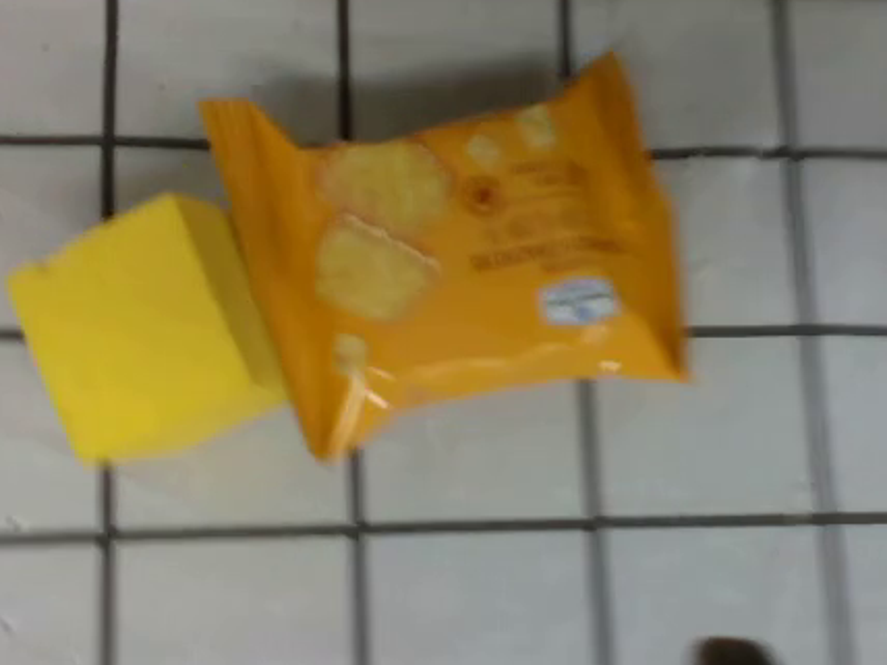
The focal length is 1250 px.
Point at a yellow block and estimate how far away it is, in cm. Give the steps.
Position in the image: (144, 328)
Endpoints: (43, 377), (247, 290)
Apparent size = sqrt((247 - 43)^2 + (377 - 290)^2) = 222 px
Physical size: about 3.9 cm
Depth = focal length * physical size / apparent size = 1250 * 3.9 / 222 = 22.0 cm
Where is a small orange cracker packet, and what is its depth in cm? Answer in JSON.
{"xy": [452, 245], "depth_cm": 24.0}
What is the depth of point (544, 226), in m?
0.246
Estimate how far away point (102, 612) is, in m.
0.248
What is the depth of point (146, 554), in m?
0.250
